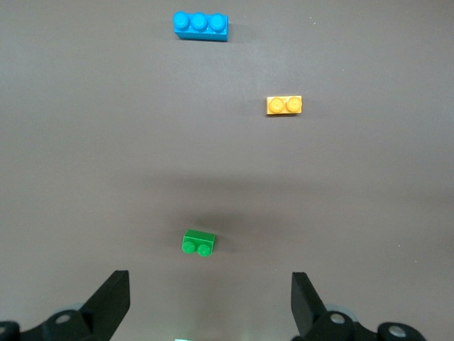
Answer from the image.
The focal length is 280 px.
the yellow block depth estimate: 19.3 inches.
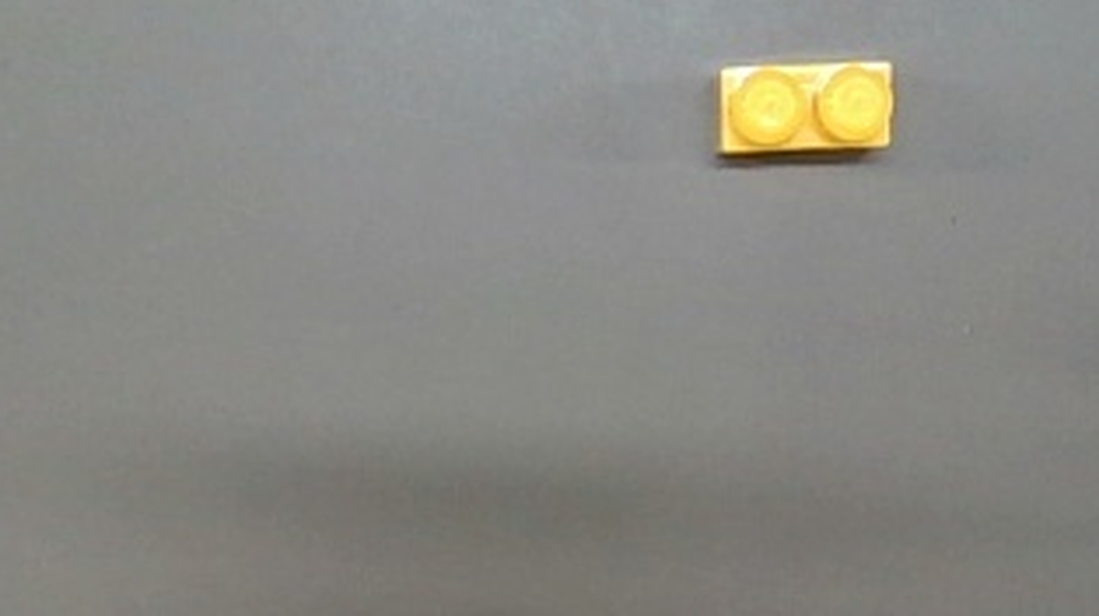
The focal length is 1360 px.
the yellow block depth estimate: 19.3 inches.
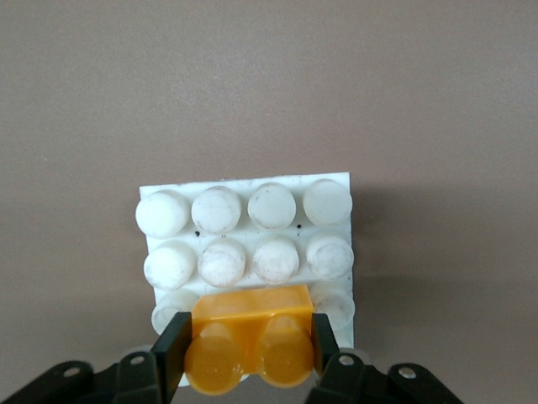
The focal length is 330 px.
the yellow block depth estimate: 6.1 inches.
